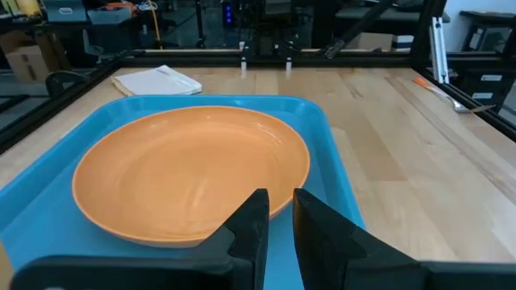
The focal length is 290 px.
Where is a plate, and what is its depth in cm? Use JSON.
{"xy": [166, 176], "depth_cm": 34.7}
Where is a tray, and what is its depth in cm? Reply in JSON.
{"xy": [40, 223], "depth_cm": 28.5}
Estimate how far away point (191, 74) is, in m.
0.68
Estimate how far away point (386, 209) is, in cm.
30.2
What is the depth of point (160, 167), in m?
0.36
